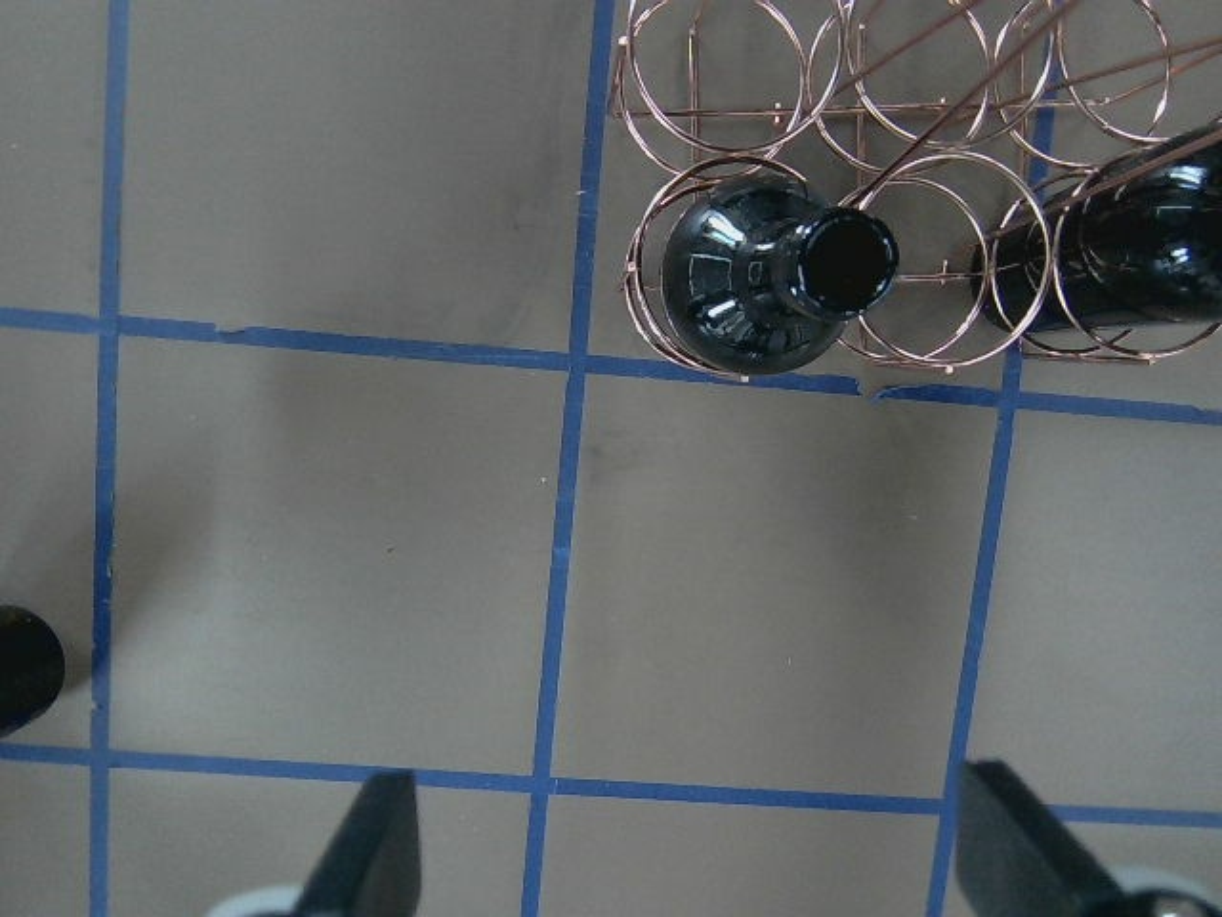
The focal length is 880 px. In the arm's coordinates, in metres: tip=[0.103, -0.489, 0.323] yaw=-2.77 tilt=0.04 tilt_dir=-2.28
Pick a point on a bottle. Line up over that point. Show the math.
Bottle: pixel (760, 239)
Spot straight below the gripper: (618, 522)
Gap right in the picture ~ 0.042 m
Gap up in the picture ~ 0.118 m
Picture right, in the arm's axes = (cos(yaw), sin(yaw)) = (cos(-2.77), sin(-2.77)) = (-0.932, -0.363)
Picture up, in the arm's axes = (-sin(yaw), cos(yaw)) = (0.363, -0.932)
Move = gap right * picture right + gap up * picture up = 0.042 * (-0.932, -0.363) + 0.118 * (0.363, -0.932) = (0.004, -0.125) m
Target = tip + move = (0.103, -0.489) + (0.004, -0.125) = (0.107, -0.614) m
Length of the move = sqrt(0.004**2 + (-0.125)**2) = 0.125 m
Lined up before the move (within 0.02 m)? 0.125 >= 0.02, so no
